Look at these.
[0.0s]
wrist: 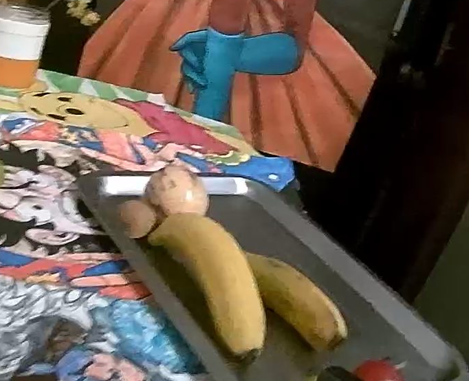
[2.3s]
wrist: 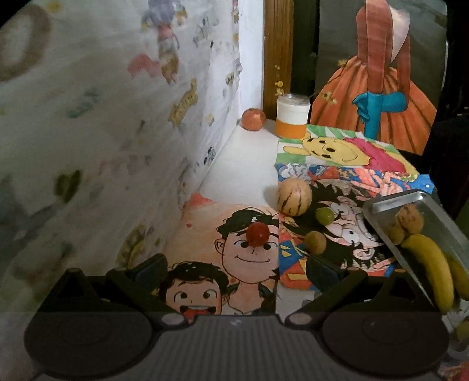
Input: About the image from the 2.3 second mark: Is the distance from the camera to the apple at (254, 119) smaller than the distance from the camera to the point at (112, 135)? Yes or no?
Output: no
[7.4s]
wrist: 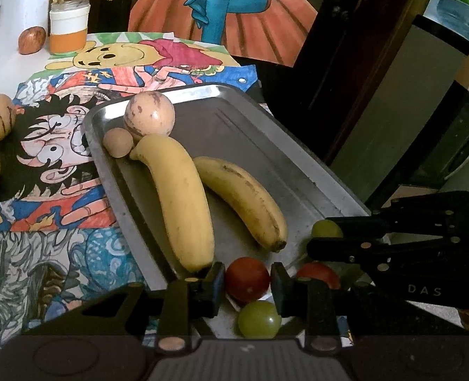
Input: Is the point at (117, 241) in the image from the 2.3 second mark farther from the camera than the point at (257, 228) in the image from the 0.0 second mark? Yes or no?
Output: no
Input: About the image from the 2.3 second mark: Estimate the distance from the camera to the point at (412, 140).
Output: approx. 70.8 centimeters
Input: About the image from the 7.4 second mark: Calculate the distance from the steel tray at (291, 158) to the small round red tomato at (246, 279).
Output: approx. 17.1 centimeters
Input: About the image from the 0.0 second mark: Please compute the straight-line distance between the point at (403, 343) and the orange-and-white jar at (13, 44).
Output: approx. 54.4 centimeters
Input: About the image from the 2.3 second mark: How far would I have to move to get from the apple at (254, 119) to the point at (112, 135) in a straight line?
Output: approx. 47.4 centimeters
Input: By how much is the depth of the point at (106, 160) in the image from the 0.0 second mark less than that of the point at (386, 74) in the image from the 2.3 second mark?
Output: 9.4 centimeters
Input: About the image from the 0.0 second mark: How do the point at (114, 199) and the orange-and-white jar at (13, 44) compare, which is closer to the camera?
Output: the point at (114, 199)
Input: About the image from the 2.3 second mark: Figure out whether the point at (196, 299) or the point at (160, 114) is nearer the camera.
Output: the point at (160, 114)
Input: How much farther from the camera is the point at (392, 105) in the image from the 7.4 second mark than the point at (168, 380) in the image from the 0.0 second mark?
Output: 39.6 centimeters
